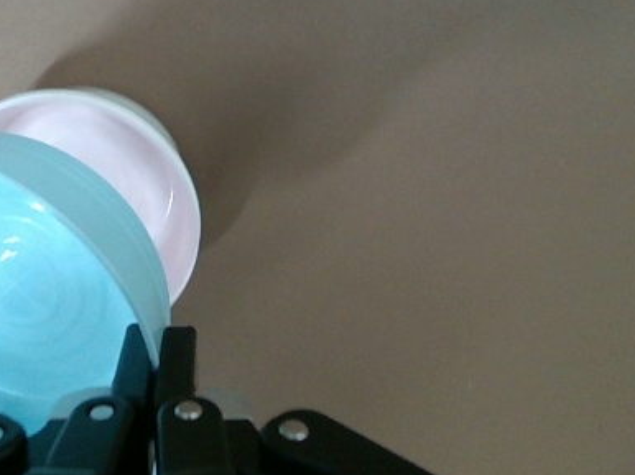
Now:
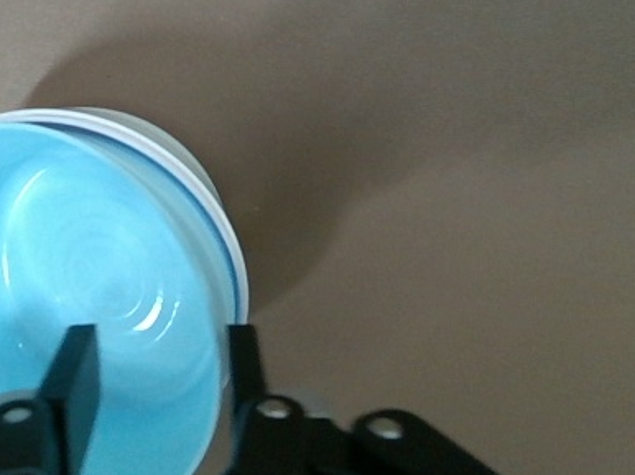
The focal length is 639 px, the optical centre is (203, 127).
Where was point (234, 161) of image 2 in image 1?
[188, 129]
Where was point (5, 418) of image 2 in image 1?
on the gripper
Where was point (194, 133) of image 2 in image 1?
[160, 107]
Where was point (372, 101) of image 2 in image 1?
[291, 91]
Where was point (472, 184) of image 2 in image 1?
[358, 156]
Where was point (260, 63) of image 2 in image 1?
[212, 58]
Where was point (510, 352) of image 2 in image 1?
[377, 278]
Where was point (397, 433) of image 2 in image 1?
on the gripper
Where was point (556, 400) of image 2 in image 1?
[407, 313]
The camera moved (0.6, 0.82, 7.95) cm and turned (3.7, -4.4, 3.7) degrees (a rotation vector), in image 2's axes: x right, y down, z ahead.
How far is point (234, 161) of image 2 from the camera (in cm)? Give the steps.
In image 1: (188, 129)
Lens distortion: small
Corrected for the turn = (188, 129) rotated by (-3.7, 4.4, -3.7) degrees = (239, 170)
Shift in y = 170 − 161 = 9 px, too small to triangulate
Depth by eye ≈ 22.4 cm
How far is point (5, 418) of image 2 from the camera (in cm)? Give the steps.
In image 1: it moves with the camera, so can't triangulate
Depth by eye ≈ 11.5 cm
